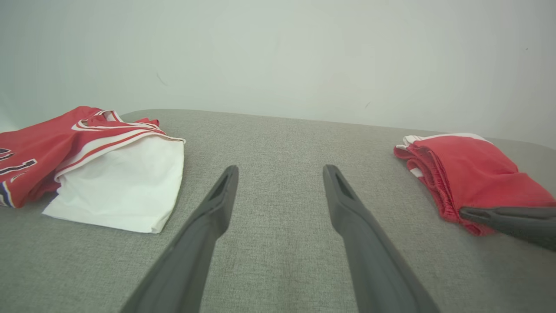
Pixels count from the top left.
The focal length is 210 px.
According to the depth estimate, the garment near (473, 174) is 23.9 cm from the camera.
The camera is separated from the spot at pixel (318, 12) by 49.5 cm.
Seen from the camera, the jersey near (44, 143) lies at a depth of 24.6 cm.
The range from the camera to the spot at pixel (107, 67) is 57.8 cm.
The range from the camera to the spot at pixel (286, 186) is 25.6 cm.
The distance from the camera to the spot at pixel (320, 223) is 21.6 cm.
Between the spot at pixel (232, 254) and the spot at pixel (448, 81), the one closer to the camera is the spot at pixel (232, 254).
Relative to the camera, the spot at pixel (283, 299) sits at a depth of 16.4 cm.
